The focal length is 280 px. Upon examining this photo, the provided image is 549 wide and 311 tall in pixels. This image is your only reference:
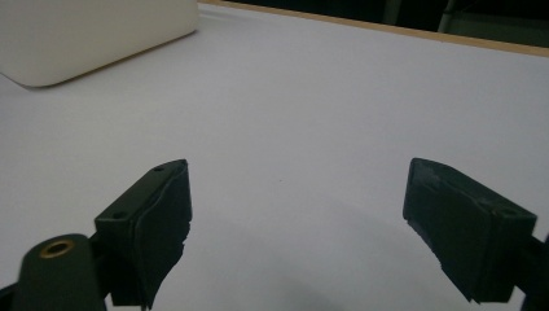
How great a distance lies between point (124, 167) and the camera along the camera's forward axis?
0.196 metres

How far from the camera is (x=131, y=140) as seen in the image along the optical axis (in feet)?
0.718

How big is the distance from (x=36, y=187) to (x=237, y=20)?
0.374 metres

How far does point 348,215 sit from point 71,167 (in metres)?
0.191

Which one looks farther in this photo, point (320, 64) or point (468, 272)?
point (320, 64)

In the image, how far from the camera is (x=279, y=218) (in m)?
0.160

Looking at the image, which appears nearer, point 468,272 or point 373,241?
point 468,272

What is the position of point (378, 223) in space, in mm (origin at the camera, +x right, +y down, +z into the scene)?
(58, 38, 156)

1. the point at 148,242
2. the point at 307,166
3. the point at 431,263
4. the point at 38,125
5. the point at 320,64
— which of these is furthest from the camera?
the point at 320,64

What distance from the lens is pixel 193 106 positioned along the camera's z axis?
25.5cm

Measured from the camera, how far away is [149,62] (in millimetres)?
335

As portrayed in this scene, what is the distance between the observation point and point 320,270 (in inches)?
5.38

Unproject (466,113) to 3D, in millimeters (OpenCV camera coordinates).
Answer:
(163, -35, 236)

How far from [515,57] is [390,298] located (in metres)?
0.343

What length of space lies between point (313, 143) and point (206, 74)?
0.161 m

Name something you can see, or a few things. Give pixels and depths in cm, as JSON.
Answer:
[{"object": "bin", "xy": [78, 39], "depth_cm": 28.9}]

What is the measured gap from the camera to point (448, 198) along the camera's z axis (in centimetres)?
7.7

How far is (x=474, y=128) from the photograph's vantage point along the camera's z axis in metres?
0.219
